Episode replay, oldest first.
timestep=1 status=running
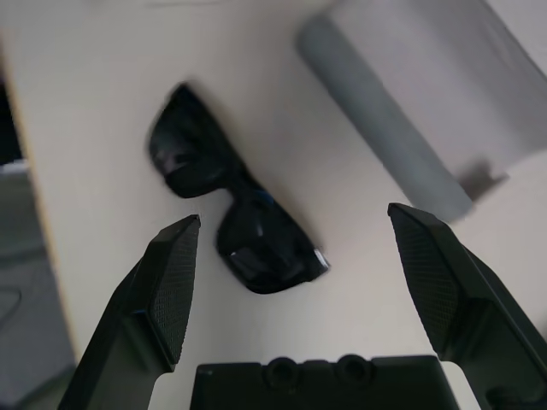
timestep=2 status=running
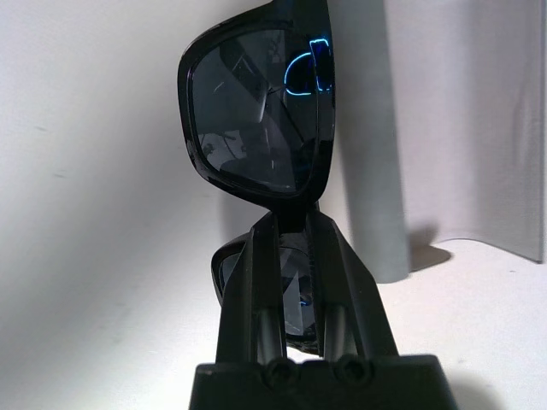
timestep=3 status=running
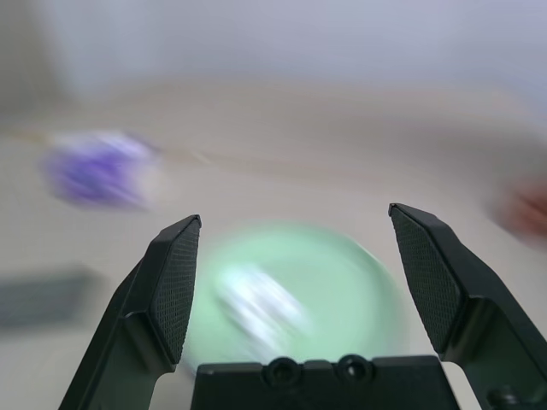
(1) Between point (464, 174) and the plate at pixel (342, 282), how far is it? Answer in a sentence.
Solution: It comes to 34.7 cm.
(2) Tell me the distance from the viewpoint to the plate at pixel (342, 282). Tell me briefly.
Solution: Roughly 36.7 cm.
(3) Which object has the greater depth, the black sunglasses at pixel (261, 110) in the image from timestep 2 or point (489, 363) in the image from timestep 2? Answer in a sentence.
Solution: Point (489, 363) in the image from timestep 2 is further away.
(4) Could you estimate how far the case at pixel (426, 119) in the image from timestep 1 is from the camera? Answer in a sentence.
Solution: It's 23.1 cm away.
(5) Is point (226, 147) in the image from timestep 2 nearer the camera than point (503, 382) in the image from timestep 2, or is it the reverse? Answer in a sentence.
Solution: It's point (226, 147) in the image from timestep 2.
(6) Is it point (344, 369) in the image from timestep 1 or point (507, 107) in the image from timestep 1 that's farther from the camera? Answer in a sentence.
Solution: That's point (507, 107) in the image from timestep 1.
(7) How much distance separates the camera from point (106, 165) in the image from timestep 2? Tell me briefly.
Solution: Depth: 15.3 cm.
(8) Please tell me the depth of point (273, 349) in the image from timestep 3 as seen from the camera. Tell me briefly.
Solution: Approximately 30.4 cm.
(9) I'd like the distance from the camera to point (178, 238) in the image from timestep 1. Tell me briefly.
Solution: 10.4 cm from the camera.
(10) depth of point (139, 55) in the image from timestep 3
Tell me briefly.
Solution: About 106.7 cm.
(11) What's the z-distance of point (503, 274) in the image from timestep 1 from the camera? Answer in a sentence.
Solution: I'd estimate 22.2 cm.
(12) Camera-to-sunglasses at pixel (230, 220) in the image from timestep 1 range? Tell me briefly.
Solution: 20.3 cm or so.
